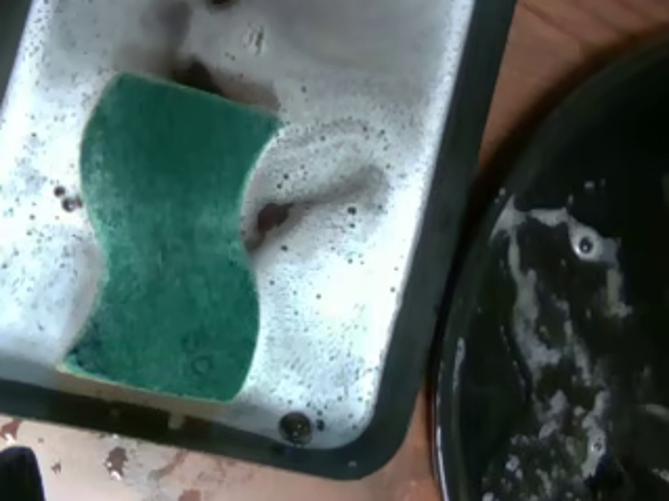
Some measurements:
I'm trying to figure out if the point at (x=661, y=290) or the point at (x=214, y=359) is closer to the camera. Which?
point at (x=214, y=359)

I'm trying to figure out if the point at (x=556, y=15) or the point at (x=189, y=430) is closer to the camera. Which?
point at (x=189, y=430)

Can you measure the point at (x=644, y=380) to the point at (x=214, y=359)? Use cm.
20.8

